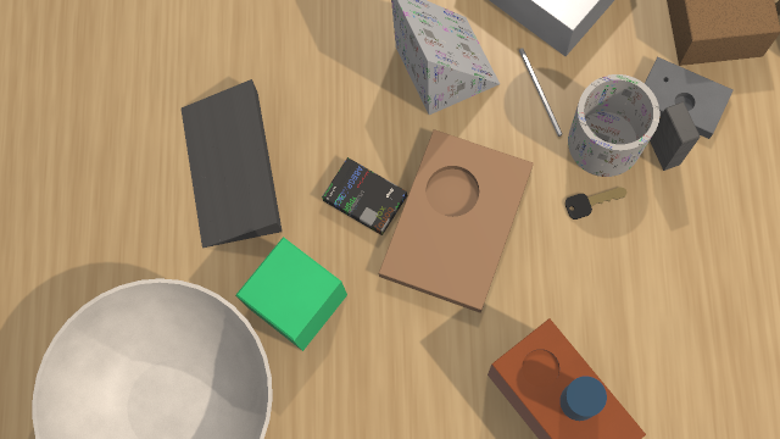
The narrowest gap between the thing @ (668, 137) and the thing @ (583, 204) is 4 centimeters.
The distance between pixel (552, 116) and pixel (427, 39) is 14 centimeters.
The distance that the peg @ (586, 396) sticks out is 4 centimeters.
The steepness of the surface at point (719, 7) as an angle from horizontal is 0 deg.
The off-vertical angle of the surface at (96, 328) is 27 deg.
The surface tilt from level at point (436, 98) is 90 deg.
